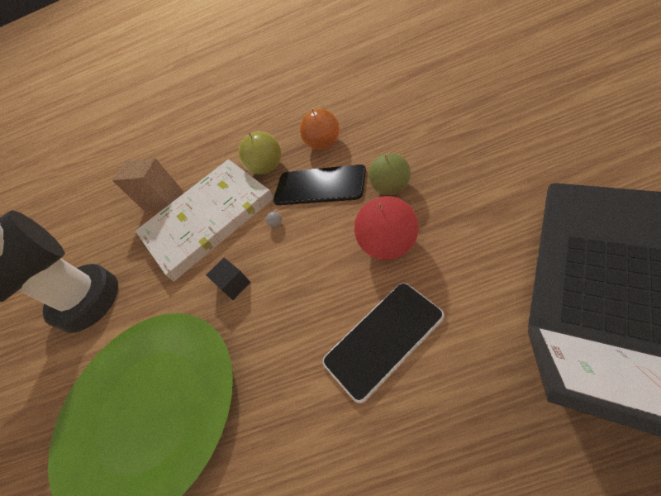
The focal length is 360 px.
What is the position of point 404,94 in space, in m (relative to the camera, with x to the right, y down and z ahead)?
(0.143, -0.297, 0.696)

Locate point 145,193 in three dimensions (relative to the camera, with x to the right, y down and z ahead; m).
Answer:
(-0.339, -0.101, 0.656)

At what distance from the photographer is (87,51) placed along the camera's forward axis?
55.96 inches

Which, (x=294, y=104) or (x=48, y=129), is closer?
(x=294, y=104)

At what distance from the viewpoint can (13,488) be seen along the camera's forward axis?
0.451m

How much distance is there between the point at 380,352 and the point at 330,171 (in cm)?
32.7

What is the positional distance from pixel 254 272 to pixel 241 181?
0.192 meters

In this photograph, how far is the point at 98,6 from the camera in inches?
71.44

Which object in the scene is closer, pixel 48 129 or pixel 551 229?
pixel 551 229

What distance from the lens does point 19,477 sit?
1.499 feet

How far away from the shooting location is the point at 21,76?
1478 millimetres

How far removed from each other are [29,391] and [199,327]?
28.7 centimetres

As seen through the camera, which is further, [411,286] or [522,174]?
[522,174]

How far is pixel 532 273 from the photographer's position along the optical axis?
42.7 cm

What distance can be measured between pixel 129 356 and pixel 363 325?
1.108 ft

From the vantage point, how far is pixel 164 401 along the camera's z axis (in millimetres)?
458

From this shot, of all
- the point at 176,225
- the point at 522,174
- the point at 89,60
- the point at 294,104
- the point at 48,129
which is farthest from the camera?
the point at 89,60

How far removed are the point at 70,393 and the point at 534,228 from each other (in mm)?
654

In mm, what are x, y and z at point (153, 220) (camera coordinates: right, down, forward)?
(-322, -50, 651)

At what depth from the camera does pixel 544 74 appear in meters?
0.619

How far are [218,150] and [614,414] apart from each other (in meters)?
0.752

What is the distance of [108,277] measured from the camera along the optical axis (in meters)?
0.589

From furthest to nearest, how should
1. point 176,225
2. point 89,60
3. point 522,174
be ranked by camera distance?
point 89,60 > point 176,225 > point 522,174
